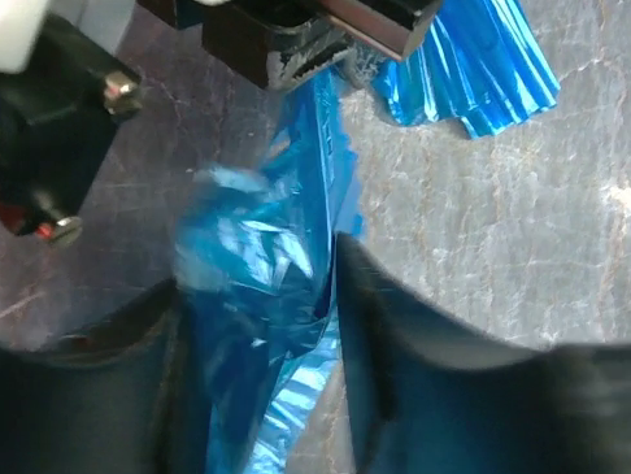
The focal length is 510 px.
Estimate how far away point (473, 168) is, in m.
0.222
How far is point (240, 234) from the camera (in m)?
0.126
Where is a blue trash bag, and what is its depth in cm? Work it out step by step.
Pixel: (479, 70)
Opposite edges: (380, 100), (529, 28)
Size in the image = √((529 - 380)² + (100 - 28)²) = 165 px
Real size ≈ 6.1 cm
Depth = focal length × real size / size in the image = 510 × 6.1 / 165 = 18.9 cm
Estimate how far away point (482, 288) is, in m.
0.224
